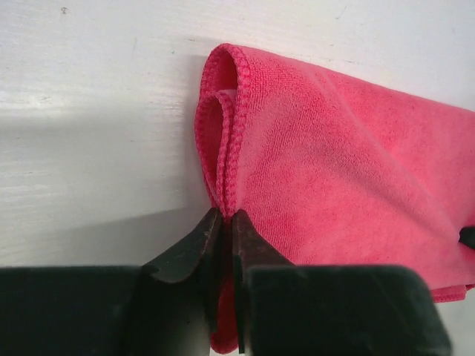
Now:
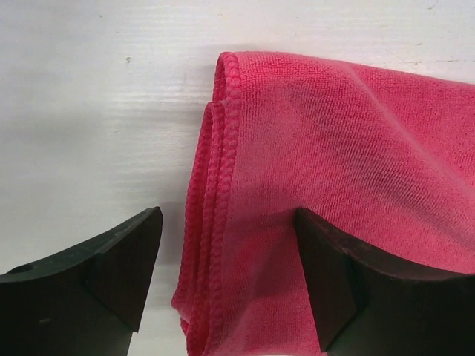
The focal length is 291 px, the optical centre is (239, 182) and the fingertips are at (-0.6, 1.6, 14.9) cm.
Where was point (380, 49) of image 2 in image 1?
[306, 44]
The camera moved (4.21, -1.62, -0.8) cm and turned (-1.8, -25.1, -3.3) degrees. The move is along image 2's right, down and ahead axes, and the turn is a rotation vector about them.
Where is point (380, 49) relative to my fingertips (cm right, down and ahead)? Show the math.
In image 1: (306, 44)
Lens distortion: small
Without the rotation = (306, 44) rotated by (1.8, 25.1, 3.3) degrees = (481, 6)
Shift in x = 481 − 380 = 101 px
Pixels from centre = 481 − 239 = 242 px
Depth = (focal length × move right − pixels from centre × move ahead) ÷ shift = (291 × 4.21 − 242 × (-0.8)) ÷ 101 = (1225.11 − (-193.6)) ÷ 101 = 1418.71 ÷ 101 = 14.0 cm
Right of the camera = (x − centre x) × depth ÷ focal length = (380 − 239) × 14.0 ÷ 291 = 6.8 cm
Down from the camera = (y − centre y) × depth ÷ focal length = (49 − 182) × 14.0 ÷ 291 = -6.4 cm
From the fingertips = (right, down, depth) − fingertips = (6.8, -6.4, 14.0) − (-0.6, 1.6, 14.9) = (7.4, -8.0, -0.9) cm
Between the fingers? no
